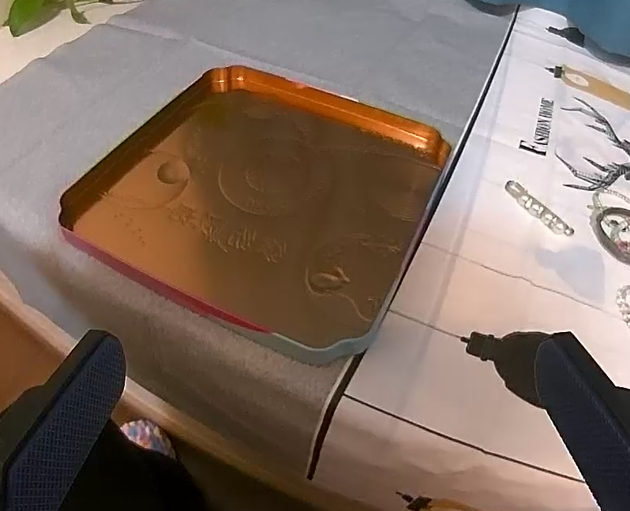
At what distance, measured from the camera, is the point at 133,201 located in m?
0.356

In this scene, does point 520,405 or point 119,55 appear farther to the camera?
point 119,55

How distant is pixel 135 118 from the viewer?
0.422 meters

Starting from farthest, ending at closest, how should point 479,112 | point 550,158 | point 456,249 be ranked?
point 479,112
point 550,158
point 456,249

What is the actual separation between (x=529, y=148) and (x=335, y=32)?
285 millimetres

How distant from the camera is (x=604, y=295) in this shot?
1.042 feet

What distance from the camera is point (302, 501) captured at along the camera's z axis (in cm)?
68.8

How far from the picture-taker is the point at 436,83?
495mm

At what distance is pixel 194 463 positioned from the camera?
28.35 inches

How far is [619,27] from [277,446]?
667 mm

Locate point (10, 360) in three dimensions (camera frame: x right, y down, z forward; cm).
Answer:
(-57.5, 21.9, 78.3)

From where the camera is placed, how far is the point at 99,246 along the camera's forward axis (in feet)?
1.010

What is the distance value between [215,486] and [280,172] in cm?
55.3

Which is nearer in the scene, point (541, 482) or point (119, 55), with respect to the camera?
point (541, 482)

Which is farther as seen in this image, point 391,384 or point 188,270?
point 188,270

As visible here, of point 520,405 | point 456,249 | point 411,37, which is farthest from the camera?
point 411,37

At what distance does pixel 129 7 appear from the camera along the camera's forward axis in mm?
606

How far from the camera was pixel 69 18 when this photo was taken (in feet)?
1.921

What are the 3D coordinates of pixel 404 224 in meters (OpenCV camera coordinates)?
(0.066, -0.023, 0.356)

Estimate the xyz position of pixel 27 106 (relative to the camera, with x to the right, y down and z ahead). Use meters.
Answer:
(-0.307, -0.148, 0.432)

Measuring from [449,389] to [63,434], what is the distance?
23.3 cm

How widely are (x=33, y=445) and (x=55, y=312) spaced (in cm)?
37.9

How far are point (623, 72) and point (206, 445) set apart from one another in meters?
0.824
